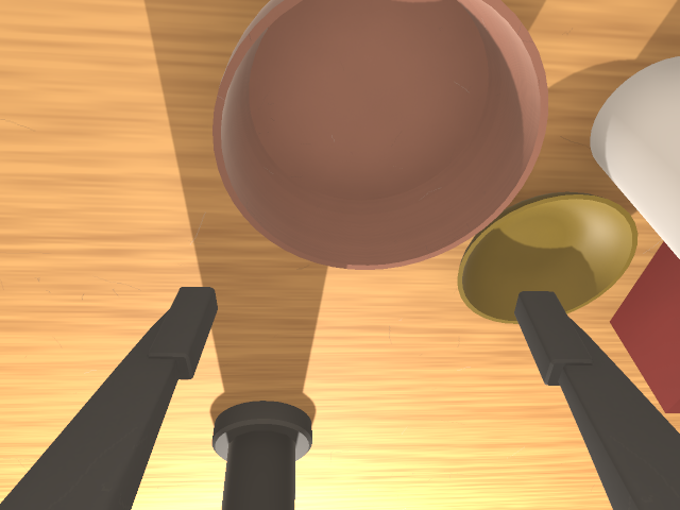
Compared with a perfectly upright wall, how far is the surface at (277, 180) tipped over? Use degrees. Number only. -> 18
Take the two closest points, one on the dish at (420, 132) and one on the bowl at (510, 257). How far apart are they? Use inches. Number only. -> 1.1
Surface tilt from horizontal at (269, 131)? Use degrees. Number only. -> 0
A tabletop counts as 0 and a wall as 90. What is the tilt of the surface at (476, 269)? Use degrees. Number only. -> 40
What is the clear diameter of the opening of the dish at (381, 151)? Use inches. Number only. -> 5.2
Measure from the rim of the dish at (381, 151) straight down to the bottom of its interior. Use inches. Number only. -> 1.8
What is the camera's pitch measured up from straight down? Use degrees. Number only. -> 42
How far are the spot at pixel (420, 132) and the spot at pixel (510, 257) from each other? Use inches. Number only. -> 4.7
